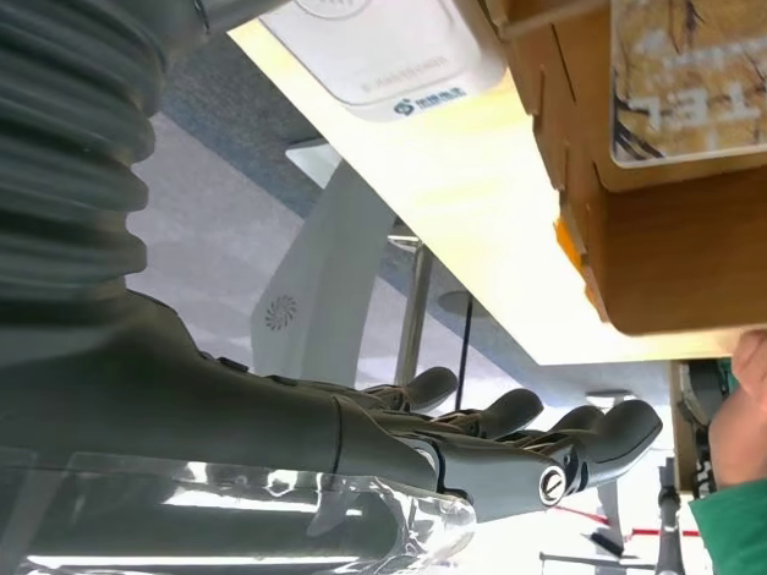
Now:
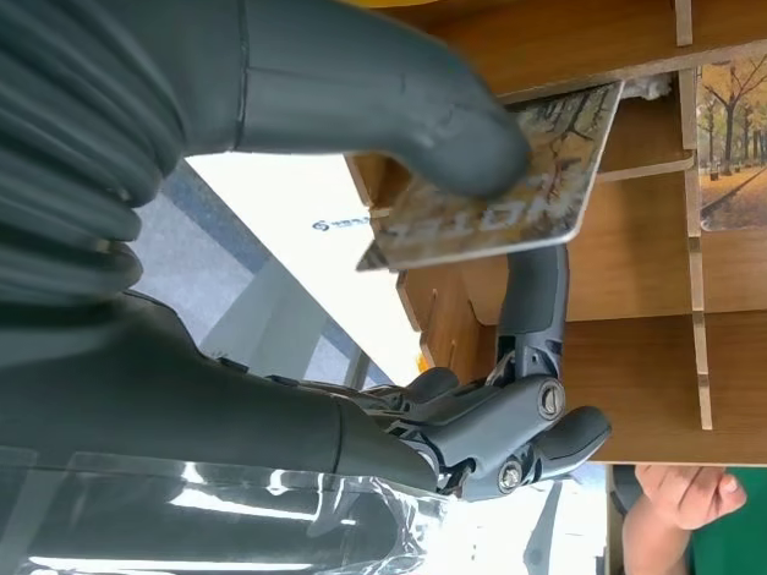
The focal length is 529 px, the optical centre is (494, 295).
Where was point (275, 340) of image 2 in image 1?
[336, 279]
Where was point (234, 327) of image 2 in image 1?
[295, 269]
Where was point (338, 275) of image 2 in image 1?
[416, 177]
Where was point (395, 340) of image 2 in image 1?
[477, 247]
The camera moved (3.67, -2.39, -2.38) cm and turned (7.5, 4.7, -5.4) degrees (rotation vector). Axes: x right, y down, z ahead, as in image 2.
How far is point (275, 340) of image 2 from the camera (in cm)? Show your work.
Match in image 1: (336, 279)
Lens distortion: small
With the camera's turn undone = (336, 279) rotated by (-7.5, -4.7, 5.4) degrees = (286, 331)
Shift in x = 286 - 275 = 11 px
Pixels from centre = 286 - 494 = -208 px
Depth = (focal length * move right - pixels from centre * move ahead) / shift = (529 * 3.67 - (-208) * (-2.38)) / 11 = (1941.43 - 495.04) / 11 = 1446.39 / 11 = 131.5 cm
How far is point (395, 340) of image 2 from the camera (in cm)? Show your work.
Match in image 1: (477, 247)
Lens distortion: small
With the camera's turn undone = (477, 247) rotated by (-7.5, -4.7, 5.4) degrees = (435, 313)
Shift in x = 435 - 395 = 40 px
Pixels from centre = 435 - 494 = -59 px
Depth = (focal length * move right - pixels from centre * move ahead) / shift = (529 * 3.67 - (-59) * (-2.38)) / 40 = (1941.43 - 140.42) / 40 = 1801.01 / 40 = 45.0 cm
